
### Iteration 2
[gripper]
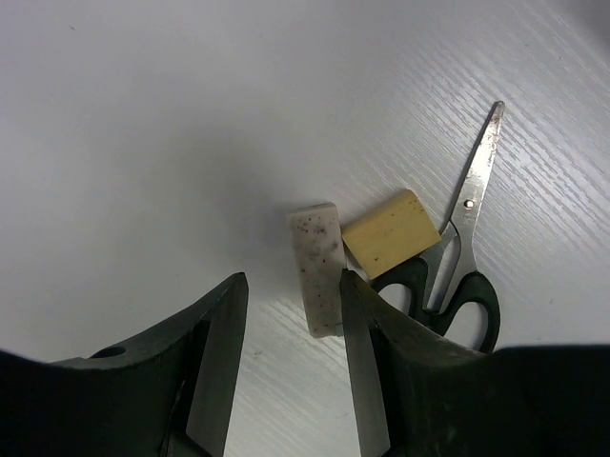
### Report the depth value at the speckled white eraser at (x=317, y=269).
That's 15.3 cm.

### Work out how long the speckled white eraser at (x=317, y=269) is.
Approximately 5.5 cm.

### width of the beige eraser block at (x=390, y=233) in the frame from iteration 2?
Something like 3.2 cm.


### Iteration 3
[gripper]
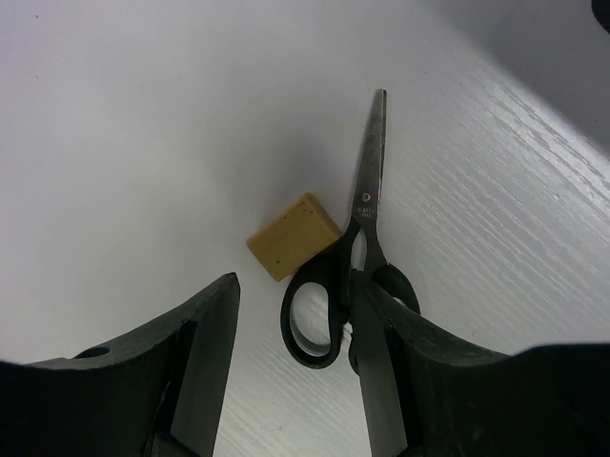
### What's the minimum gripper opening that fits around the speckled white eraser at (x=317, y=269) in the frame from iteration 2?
1.9 cm, roughly.

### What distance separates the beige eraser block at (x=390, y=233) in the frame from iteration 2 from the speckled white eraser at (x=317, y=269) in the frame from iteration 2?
I'd say 3.2 cm.

